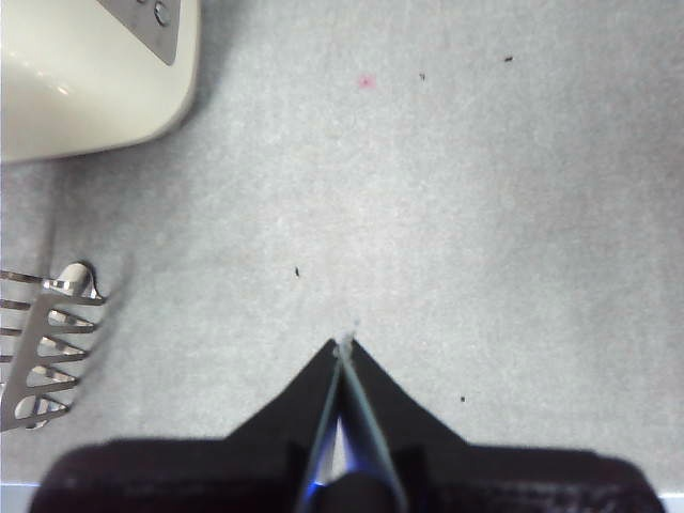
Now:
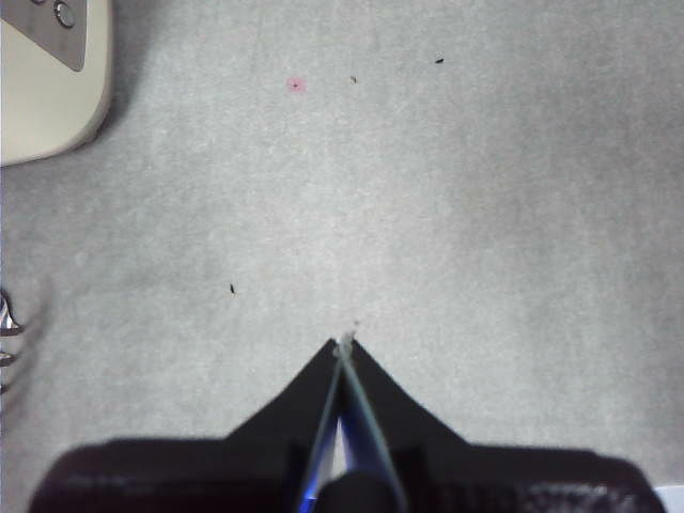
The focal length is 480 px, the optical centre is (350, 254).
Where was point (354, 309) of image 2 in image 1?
[413, 296]
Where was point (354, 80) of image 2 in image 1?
[422, 77]
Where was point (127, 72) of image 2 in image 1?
[211, 69]
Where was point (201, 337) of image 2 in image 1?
[266, 315]
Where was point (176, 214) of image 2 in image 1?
[249, 200]
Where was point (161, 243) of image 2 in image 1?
[234, 226]
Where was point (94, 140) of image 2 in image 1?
[178, 131]
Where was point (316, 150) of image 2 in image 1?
[383, 143]
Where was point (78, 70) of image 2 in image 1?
[170, 64]
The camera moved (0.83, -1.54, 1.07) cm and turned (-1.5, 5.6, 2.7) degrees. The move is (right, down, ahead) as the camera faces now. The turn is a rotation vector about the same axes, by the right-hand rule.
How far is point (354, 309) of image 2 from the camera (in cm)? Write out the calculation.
Match in image 1: (413, 296)
Lens distortion: small
Without the rotation = (413, 296) rotated by (1.5, -5.6, -2.7) degrees = (367, 281)
Shift in y = 281 - 309 = -28 px
Pixels from centre = 281 - 254 = 27 px
Depth = (focal length * move down - pixels from centre * move ahead) / shift = (480 * (-1.54) - 27 * 1.07) / (-28) = (-739.2 - 28.89) / (-28) = -768.09 / (-28) = 27.4 cm
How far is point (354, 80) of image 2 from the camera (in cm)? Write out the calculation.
Match in image 1: (422, 77)
Lens distortion: small
Without the rotation = (422, 77) rotated by (1.5, -5.6, -2.7) degrees = (366, 62)
Shift in y = 62 - 80 = -18 px
Pixels from centre = 62 - 254 = -192 px
Depth = (focal length * move down - pixels from centre * move ahead) / shift = (480 * (-1.54) - (-192) * 1.07) / (-18) = (-739.2 - (-205.44)) / (-18) = -533.76 / (-18) = 29.7 cm
